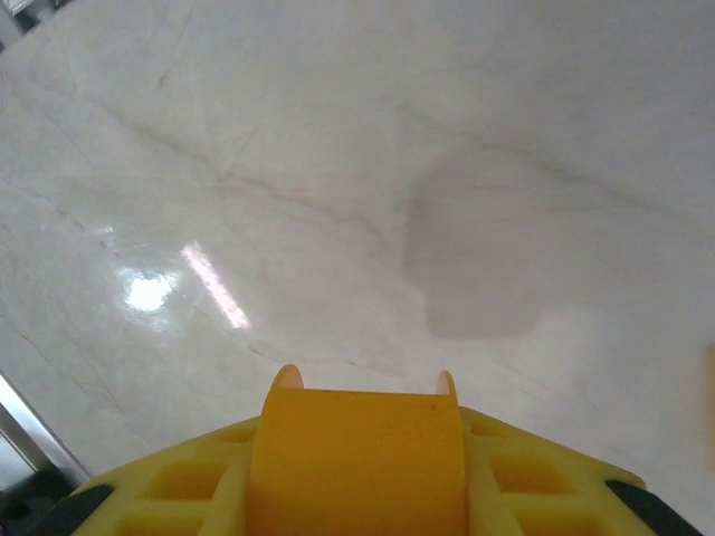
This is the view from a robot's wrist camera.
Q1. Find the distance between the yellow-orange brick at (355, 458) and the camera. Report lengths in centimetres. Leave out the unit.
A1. 6.3

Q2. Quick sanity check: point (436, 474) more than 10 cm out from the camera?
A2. No.

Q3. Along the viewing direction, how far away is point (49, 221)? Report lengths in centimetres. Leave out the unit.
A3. 17.3

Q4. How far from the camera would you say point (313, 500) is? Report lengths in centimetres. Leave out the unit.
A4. 6.1

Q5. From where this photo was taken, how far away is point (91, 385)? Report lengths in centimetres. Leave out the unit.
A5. 18.9

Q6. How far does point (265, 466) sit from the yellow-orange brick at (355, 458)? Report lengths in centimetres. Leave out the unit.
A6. 1.3

